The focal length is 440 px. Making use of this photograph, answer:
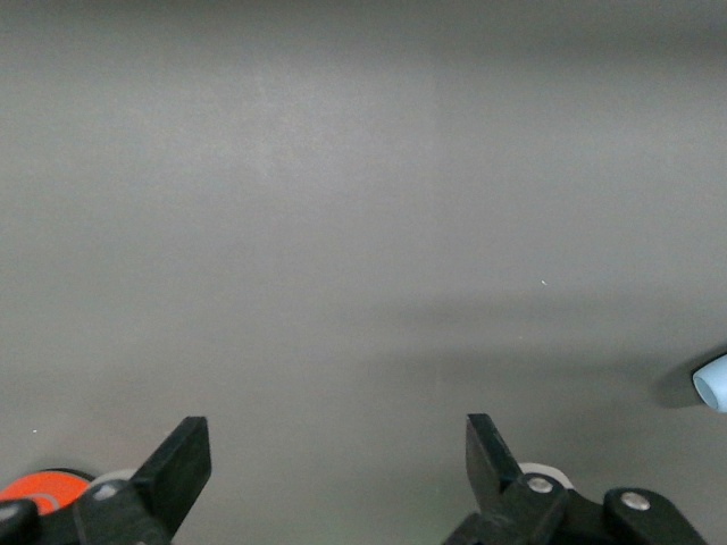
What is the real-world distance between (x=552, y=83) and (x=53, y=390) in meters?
0.760

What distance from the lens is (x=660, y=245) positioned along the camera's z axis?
55.5 centimetres

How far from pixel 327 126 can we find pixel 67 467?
593 mm

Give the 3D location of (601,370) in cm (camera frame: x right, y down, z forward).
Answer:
(31.3, 12.5, 58.4)

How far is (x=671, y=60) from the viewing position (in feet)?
1.695

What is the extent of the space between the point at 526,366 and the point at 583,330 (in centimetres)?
8.7

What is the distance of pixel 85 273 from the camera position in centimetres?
56.7

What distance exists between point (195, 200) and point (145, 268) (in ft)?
0.367

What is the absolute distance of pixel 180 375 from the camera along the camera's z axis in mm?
591

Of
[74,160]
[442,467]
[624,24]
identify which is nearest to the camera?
[624,24]

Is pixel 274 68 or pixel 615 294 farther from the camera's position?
pixel 615 294

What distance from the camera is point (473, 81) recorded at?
0.523m

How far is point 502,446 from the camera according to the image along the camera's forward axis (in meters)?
0.126

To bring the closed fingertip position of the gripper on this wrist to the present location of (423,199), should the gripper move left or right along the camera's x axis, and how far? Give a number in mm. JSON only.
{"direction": "right", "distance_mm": 80}

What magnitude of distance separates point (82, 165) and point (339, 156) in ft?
1.052

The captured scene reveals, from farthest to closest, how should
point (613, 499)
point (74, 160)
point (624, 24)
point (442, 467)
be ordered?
point (442, 467) → point (74, 160) → point (624, 24) → point (613, 499)

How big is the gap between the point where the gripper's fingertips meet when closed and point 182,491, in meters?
0.056

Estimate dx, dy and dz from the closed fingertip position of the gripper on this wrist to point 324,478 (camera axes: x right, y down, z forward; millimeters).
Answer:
(-50, 220, 451)

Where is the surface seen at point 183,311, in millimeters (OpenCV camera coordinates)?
(-241, 45, 575)

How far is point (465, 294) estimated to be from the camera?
56.8 centimetres

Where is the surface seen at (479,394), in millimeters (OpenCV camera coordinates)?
(152, 158, 591)

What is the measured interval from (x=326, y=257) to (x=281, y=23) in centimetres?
28.2

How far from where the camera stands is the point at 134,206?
552 mm

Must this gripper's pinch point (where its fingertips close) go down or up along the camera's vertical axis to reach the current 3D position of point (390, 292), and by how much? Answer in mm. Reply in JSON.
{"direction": "up", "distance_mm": 43}

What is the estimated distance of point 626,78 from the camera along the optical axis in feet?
1.708

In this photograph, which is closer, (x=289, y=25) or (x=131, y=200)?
(x=289, y=25)
